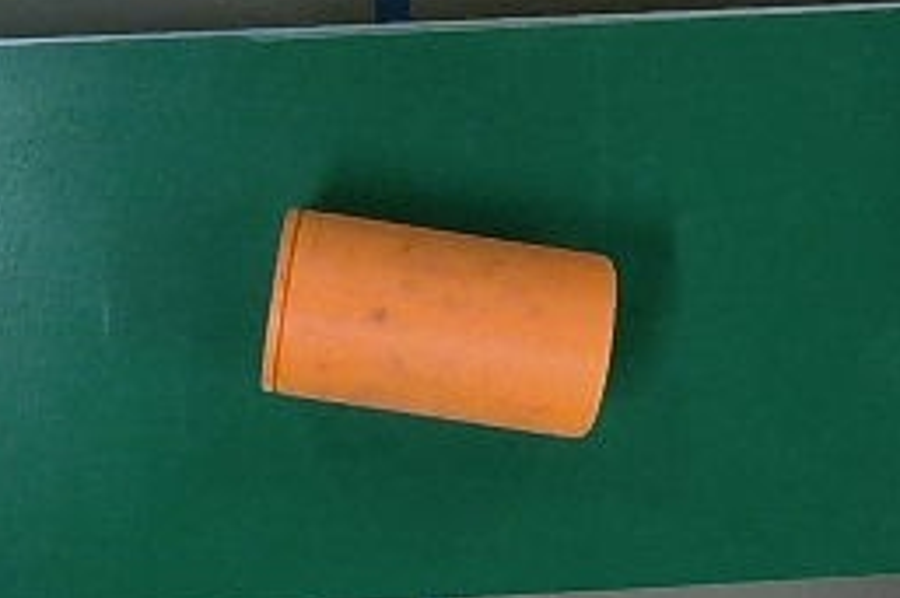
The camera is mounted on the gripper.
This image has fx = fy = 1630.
The longest side of the orange cylinder at pixel (x=414, y=319) is approximately 8.1 cm.
In reality, the orange cylinder at pixel (x=414, y=319) is 4.3 cm wide.
The orange cylinder at pixel (x=414, y=319) lies at roughly 38.7 cm from the camera.
